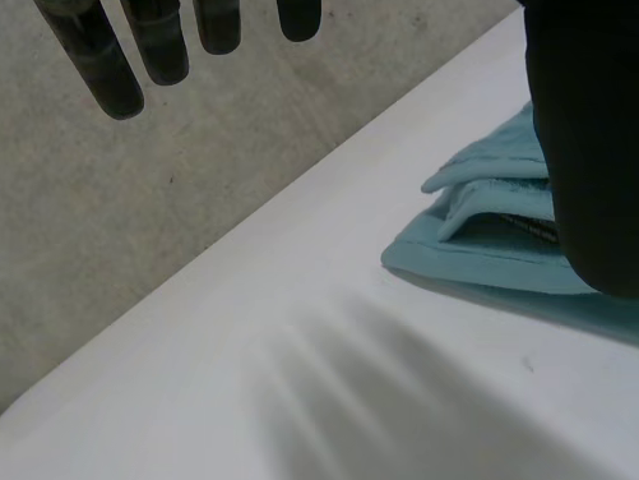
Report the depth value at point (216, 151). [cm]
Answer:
65.3
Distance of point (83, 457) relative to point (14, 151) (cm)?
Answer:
37.4
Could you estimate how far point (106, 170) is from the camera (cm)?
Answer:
61.1
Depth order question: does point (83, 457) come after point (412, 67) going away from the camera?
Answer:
No.
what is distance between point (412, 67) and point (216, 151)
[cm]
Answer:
31.3
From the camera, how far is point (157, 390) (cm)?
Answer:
40.6
